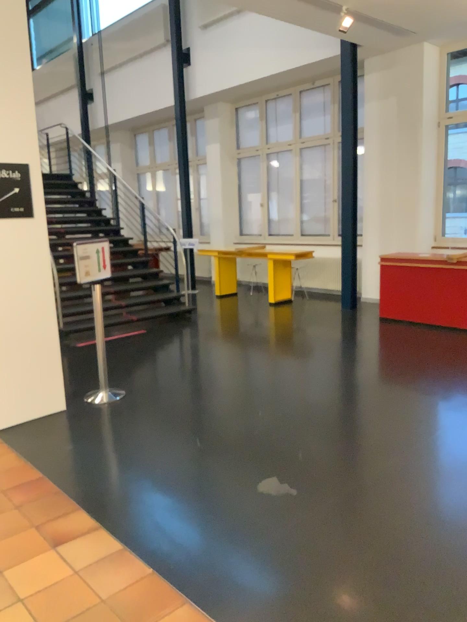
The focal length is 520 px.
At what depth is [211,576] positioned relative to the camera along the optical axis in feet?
7.37

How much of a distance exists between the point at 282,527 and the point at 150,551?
644 millimetres

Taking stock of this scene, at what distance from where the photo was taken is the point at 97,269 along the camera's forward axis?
4.45m

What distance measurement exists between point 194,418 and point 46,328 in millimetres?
1367

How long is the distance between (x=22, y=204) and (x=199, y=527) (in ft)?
8.79

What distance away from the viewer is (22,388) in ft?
13.3

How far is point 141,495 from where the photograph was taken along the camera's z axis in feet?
9.55

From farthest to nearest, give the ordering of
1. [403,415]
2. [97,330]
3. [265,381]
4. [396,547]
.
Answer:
[265,381]
[97,330]
[403,415]
[396,547]

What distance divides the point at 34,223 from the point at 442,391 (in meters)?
3.52

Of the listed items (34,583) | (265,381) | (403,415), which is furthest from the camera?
(265,381)

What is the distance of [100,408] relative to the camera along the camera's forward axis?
420cm

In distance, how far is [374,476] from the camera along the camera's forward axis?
302 centimetres

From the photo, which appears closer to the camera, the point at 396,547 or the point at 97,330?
the point at 396,547

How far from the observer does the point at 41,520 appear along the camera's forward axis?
2715 millimetres

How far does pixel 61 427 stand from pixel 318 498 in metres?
2.06

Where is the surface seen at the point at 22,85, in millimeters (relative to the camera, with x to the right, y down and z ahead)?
(-1554, -1618, 3848)

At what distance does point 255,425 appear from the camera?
3809 mm

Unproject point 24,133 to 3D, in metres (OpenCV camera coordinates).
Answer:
(-1.54, -1.26, 3.85)

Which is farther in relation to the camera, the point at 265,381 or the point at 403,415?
the point at 265,381

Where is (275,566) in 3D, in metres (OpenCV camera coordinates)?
(0.19, 1.15, 2.29)

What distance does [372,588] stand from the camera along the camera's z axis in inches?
84.3

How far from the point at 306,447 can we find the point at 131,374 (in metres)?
2.13
